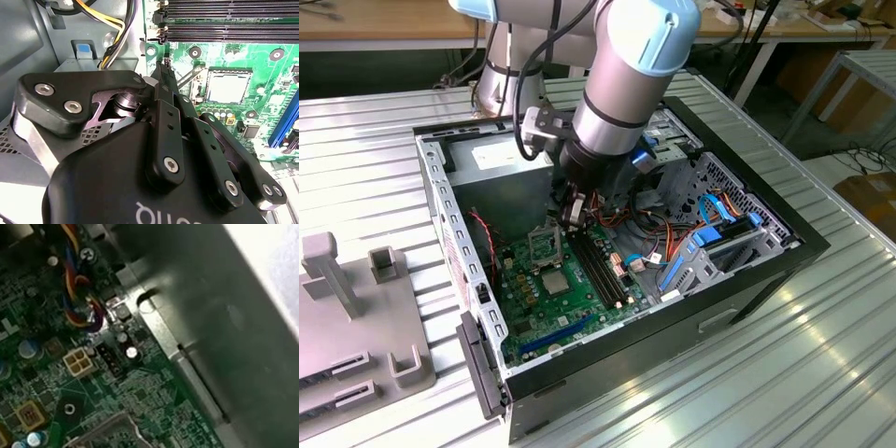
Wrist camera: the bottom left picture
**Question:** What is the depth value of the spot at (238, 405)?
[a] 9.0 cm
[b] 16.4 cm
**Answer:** b

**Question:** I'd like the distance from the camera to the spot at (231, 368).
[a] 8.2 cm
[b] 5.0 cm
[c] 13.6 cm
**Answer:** c

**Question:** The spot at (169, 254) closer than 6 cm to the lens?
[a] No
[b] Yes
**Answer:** a

